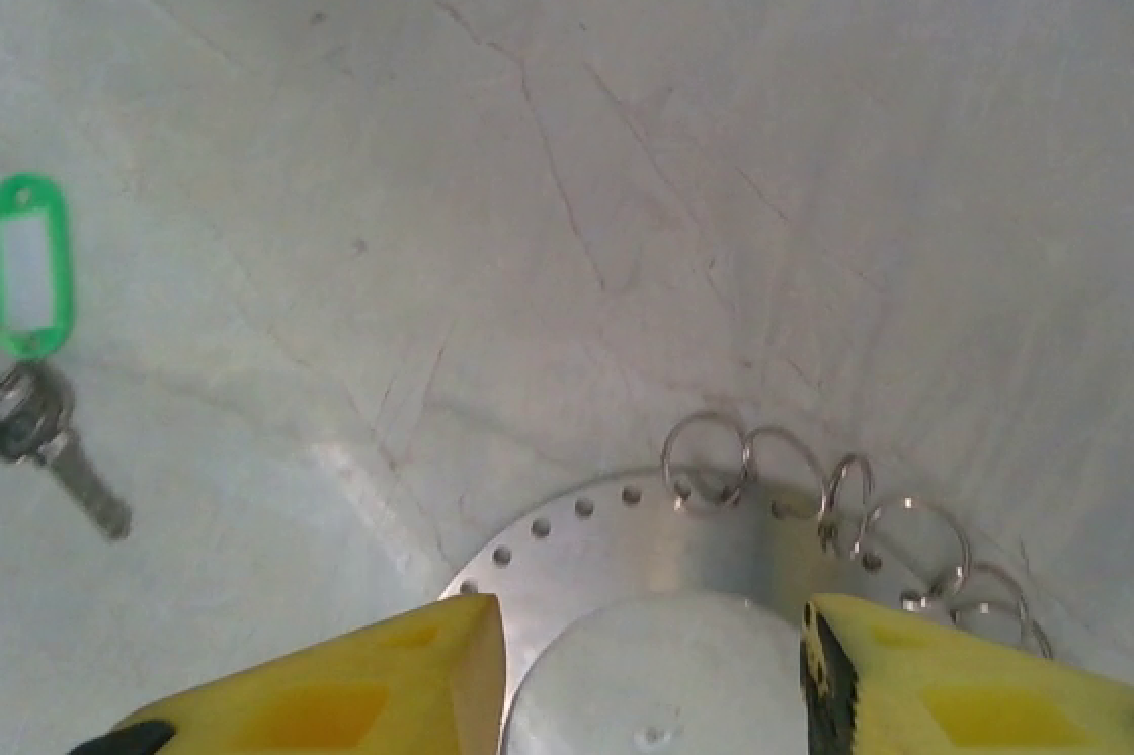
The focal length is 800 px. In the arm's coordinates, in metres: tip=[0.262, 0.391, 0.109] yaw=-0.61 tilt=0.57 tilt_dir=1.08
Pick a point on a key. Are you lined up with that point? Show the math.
Key: pixel (37, 434)
Spot straight below the gripper: (681, 529)
Offset right in the image ≈ -0.165 m
Offset up in the image ≈ 0.024 m
Image right, in the arm's axes = (cos(yaw), sin(yaw)) = (cos(-0.61), sin(-0.61)) = (0.820, -0.573)
Image up, in the arm's axes = (-sin(yaw), cos(yaw)) = (0.573, 0.820)
Move = offset right × image right + offset up × image up = -0.165 × (0.820, -0.573) + 0.024 × (0.573, 0.820) = (-0.122, 0.114) m
Target = tip + move = (0.262, 0.391) + (-0.122, 0.114) = (0.140, 0.505) m
Length of the move = √((-0.122)² + 0.114²) = 0.167 m
Lined up (within 0.02 m)? 0.167 ≥ 0.02, so no
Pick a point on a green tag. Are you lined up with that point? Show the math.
Green tag: pixel (33, 211)
Spot straight below the gripper: (681, 529)
Offset right in the image ≈ -0.168 m
Offset up in the image ≈ 0.081 m
Image right, in the arm's axes = (cos(yaw), sin(yaw)) = (cos(-0.61), sin(-0.61)) = (0.820, -0.573)
Image up, in the arm's axes = (-sin(yaw), cos(yaw)) = (0.573, 0.820)
Move = offset right × image right + offset up × image up = -0.168 × (0.820, -0.573) + 0.081 × (0.573, 0.820) = (-0.091, 0.163) m
Target = tip + move = (0.262, 0.391) + (-0.091, 0.163) = (0.171, 0.554) m
Length of the move = √((-0.091)² + 0.163²) = 0.187 m
Lined up (within 0.02 m)? 0.187 ≥ 0.02, so no
